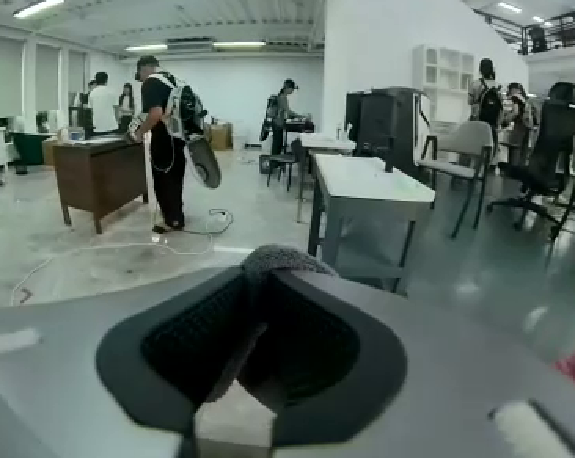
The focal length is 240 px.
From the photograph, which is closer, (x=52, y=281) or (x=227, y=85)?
(x=52, y=281)

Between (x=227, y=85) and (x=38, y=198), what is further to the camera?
(x=227, y=85)

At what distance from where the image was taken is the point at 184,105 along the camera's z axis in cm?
143.2

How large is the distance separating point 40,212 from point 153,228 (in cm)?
133.2

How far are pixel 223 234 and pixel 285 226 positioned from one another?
0.56 m

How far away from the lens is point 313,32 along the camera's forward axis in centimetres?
331.5

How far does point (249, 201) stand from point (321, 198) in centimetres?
133.3

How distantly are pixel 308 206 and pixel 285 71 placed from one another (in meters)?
3.26

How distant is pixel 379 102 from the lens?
2117mm

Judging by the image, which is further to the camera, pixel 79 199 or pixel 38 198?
pixel 38 198

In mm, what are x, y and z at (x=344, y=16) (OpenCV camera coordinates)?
(737, -2278, 1924)

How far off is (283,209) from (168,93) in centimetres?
162.0

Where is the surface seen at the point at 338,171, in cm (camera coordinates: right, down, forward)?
(25.1, -26.7, 112.5)

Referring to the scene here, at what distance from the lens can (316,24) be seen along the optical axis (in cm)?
303.1

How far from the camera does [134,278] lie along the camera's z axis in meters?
1.38

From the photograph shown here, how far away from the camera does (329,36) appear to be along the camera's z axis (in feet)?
6.79

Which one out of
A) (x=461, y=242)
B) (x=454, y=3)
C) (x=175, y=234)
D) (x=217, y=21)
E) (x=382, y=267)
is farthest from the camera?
(x=217, y=21)

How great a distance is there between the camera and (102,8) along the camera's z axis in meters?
1.86

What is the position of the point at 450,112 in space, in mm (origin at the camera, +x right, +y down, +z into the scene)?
(2506, -1547, 2947)

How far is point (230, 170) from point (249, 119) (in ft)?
4.95

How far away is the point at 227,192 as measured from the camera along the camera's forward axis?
287.0 centimetres

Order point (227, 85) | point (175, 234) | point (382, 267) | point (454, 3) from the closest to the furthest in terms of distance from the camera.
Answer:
point (382, 267), point (175, 234), point (454, 3), point (227, 85)

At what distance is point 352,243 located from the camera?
3.883 ft
